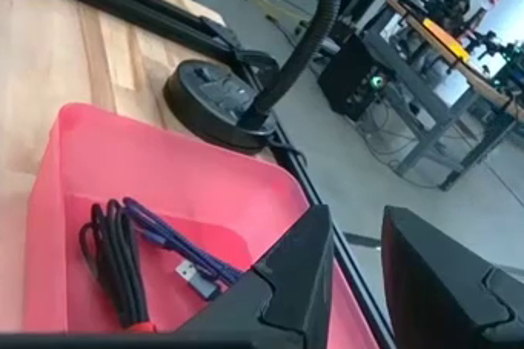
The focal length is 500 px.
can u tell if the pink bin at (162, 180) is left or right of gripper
My answer: left.

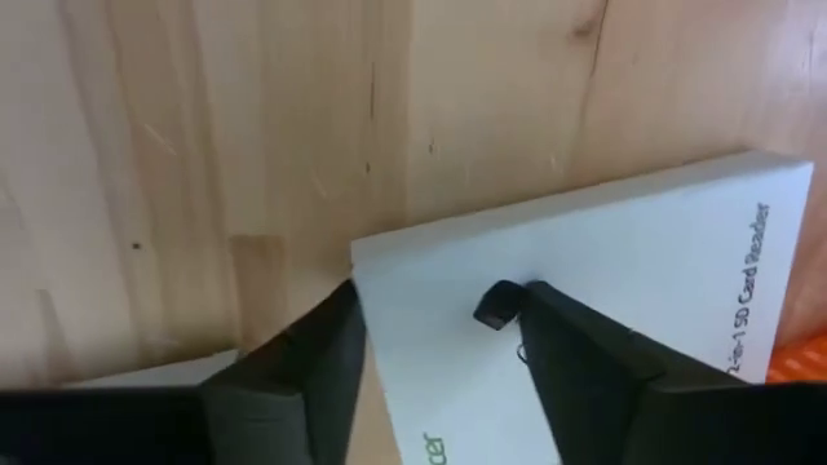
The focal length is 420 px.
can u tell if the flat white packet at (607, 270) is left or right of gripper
My answer: right.

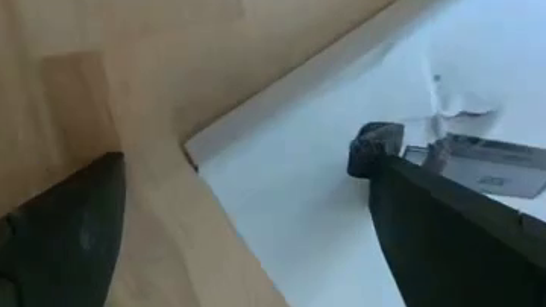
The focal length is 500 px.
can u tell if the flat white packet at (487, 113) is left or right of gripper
My answer: right.

